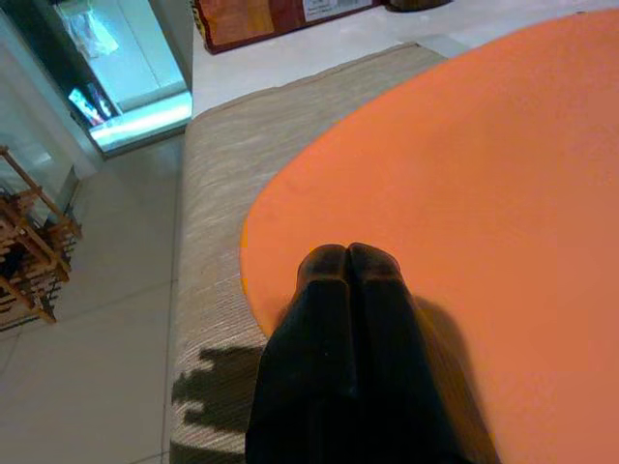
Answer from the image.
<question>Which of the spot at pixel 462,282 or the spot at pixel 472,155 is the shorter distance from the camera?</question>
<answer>The spot at pixel 462,282.</answer>
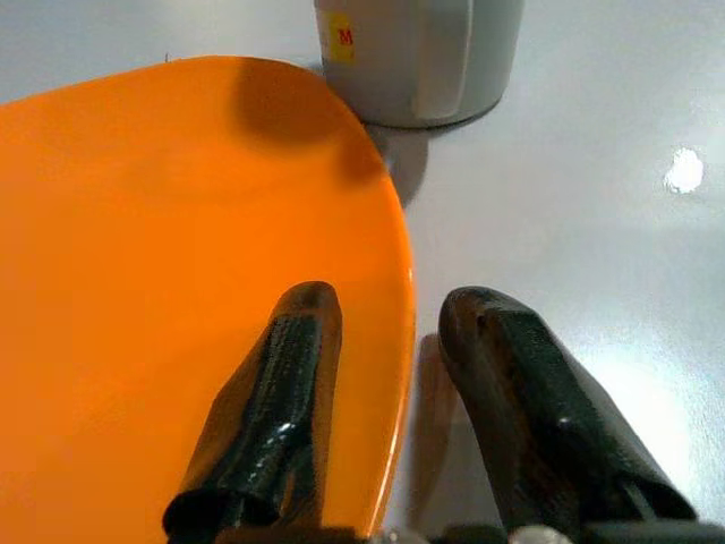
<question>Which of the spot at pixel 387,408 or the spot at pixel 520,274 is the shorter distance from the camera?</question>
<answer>The spot at pixel 387,408.</answer>
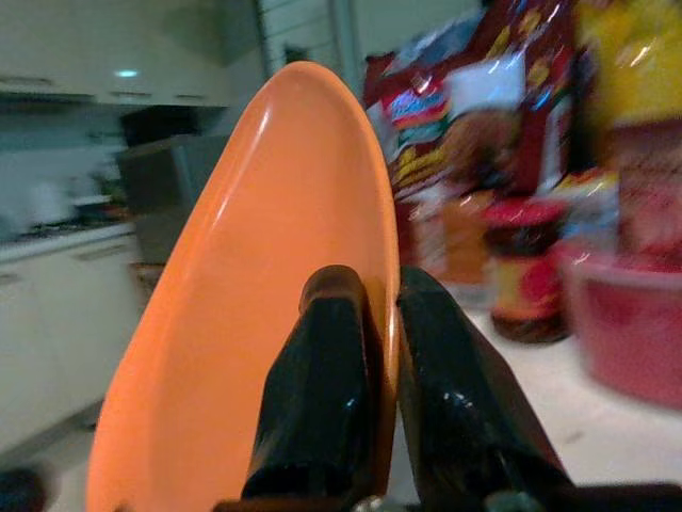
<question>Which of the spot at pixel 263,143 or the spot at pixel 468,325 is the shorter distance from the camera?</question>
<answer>The spot at pixel 468,325.</answer>
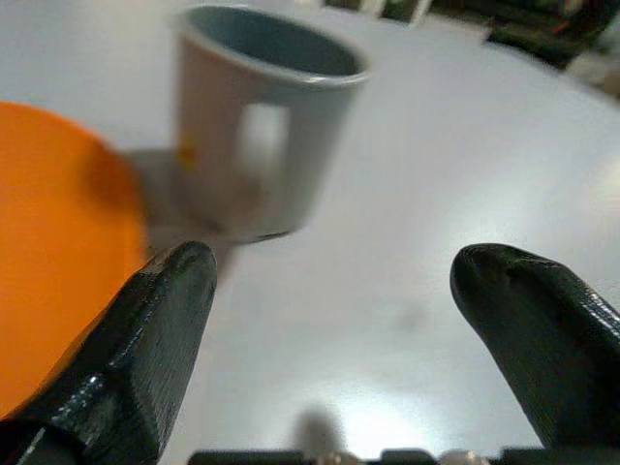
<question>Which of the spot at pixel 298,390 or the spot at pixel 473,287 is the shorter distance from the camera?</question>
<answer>The spot at pixel 473,287.</answer>
